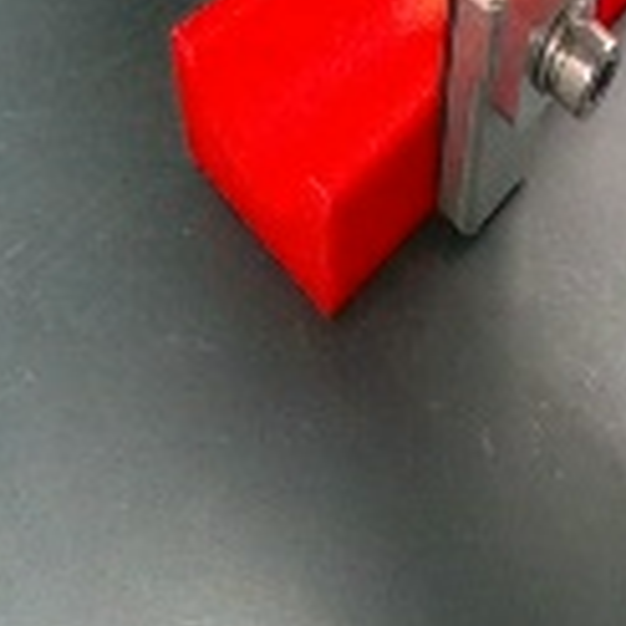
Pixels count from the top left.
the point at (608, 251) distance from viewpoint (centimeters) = 14
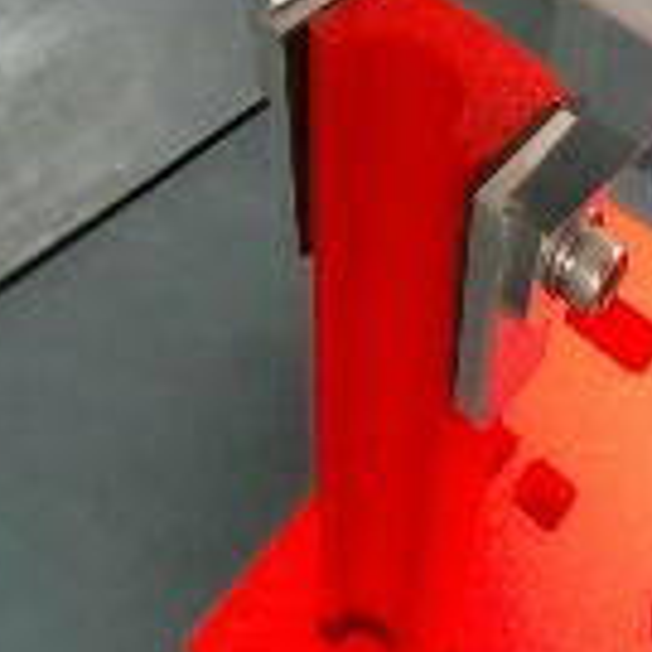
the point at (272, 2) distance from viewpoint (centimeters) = 15
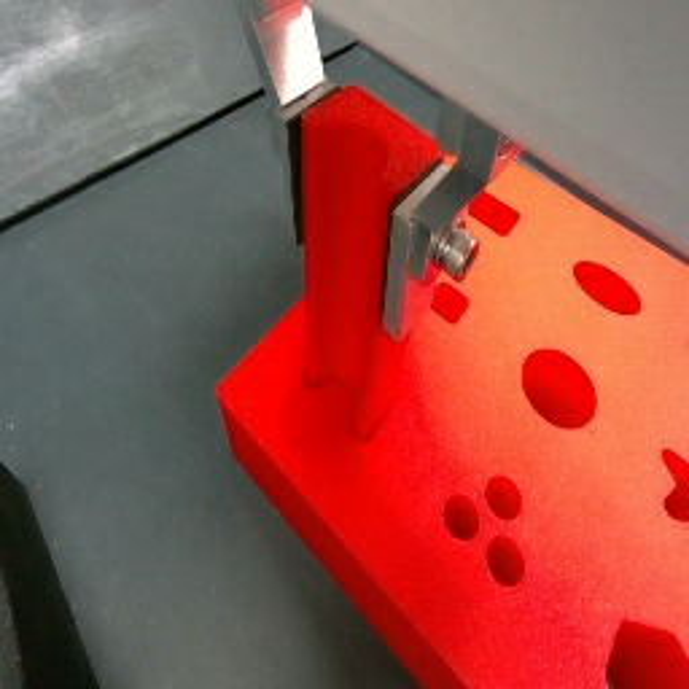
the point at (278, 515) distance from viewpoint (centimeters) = 22
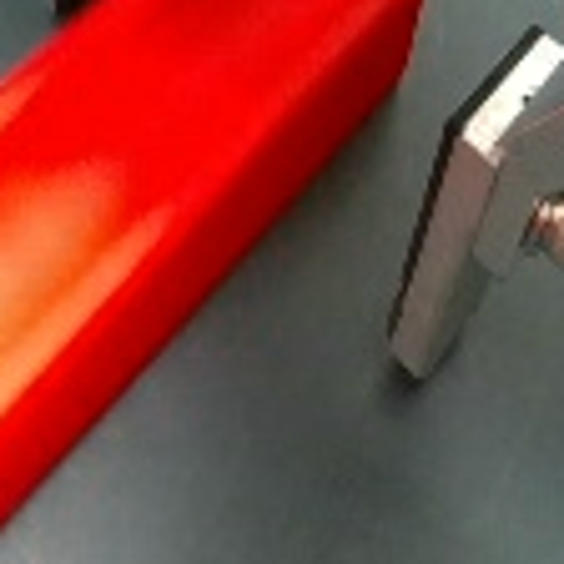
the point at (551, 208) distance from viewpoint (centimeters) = 10
